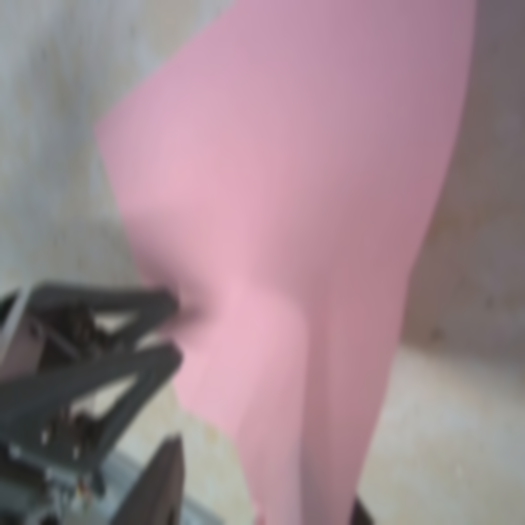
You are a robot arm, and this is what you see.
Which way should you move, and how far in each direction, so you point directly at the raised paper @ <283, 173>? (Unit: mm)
15 to the right; 67 up
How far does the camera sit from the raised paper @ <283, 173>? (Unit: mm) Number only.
117
